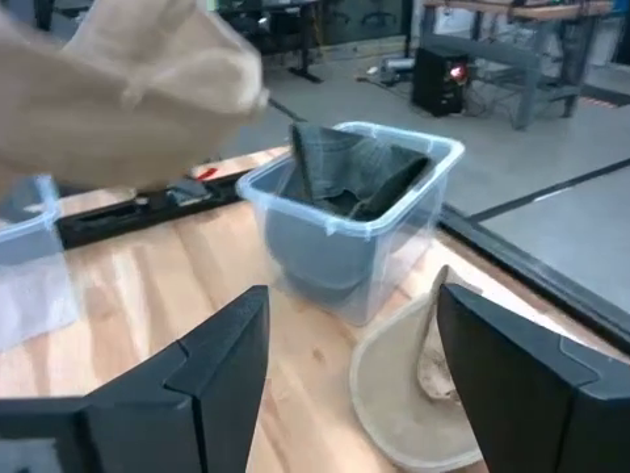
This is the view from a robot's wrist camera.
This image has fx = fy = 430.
Lateral offset direction of the tan hat at (410, 413) relative to the TCP: left or right? -> Right
Is the tan hat at (410, 413) beyond where the jaws end up after a 0.3 meters advance along their pointing direction? -> No
